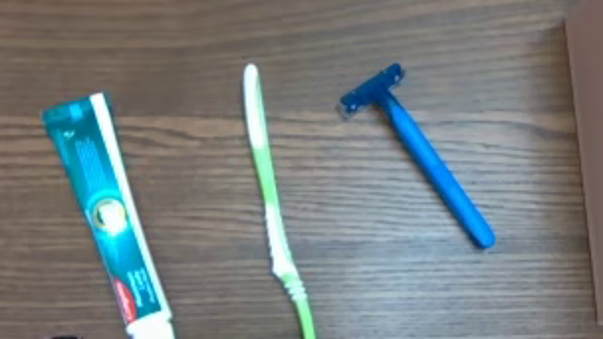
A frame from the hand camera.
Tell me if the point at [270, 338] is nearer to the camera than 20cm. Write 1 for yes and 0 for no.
0
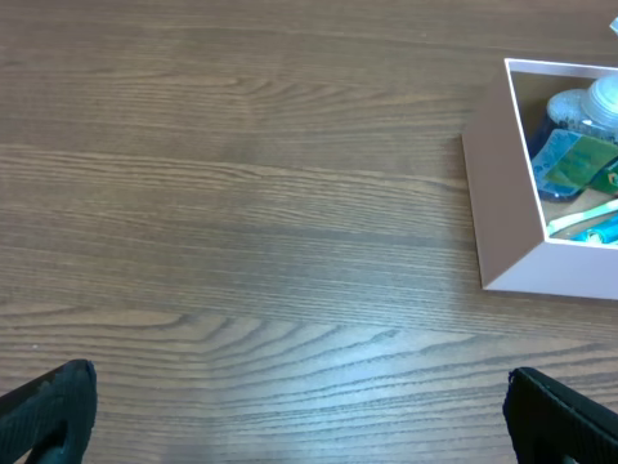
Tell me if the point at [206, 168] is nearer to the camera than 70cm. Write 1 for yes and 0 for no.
1
